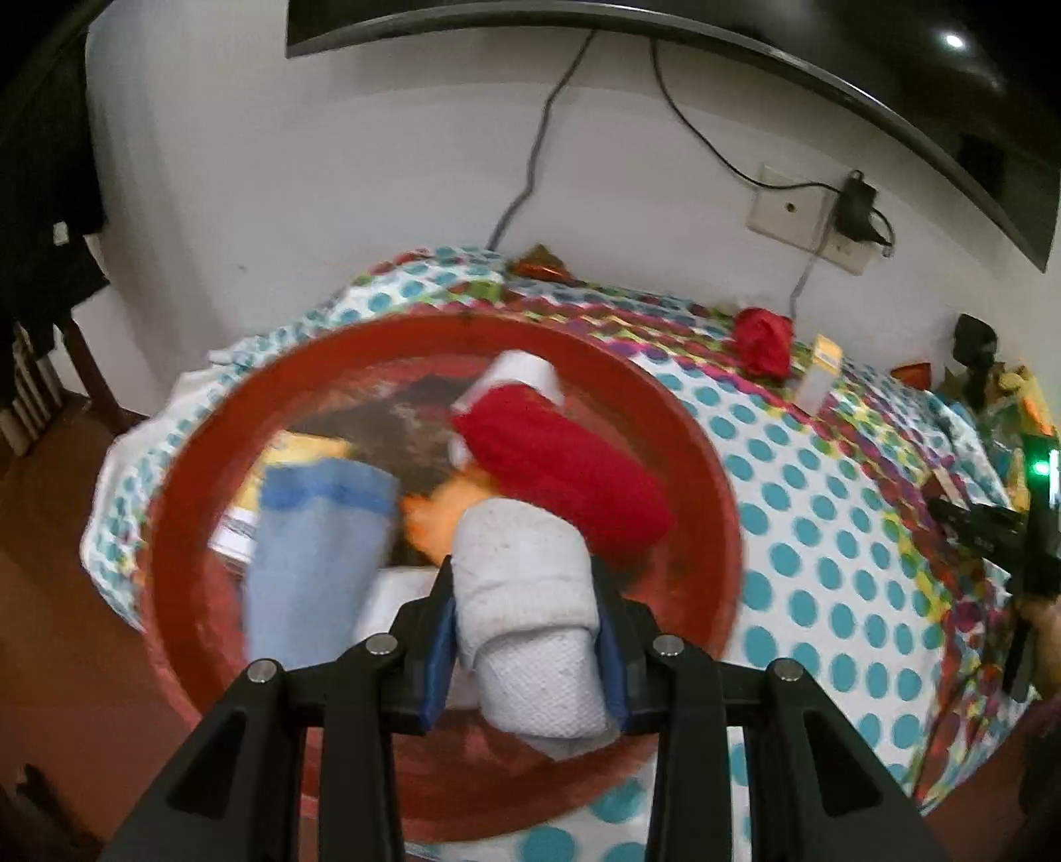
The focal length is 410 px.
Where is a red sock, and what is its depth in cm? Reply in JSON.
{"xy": [539, 456], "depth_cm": 16.2}
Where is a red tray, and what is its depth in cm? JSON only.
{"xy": [469, 782], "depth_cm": 12.5}
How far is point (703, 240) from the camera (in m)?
0.38
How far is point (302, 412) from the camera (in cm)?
26.6
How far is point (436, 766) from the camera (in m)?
0.13
